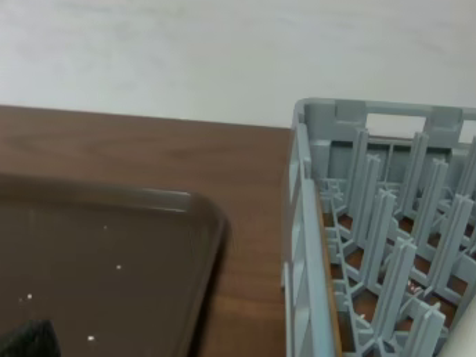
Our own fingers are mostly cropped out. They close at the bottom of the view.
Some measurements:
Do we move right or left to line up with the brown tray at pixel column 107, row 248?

left

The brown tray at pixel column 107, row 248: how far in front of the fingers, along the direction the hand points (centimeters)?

about 24.6 centimeters

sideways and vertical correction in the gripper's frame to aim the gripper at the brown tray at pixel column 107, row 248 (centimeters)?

13.8 centimeters to the left and 12.7 centimeters down

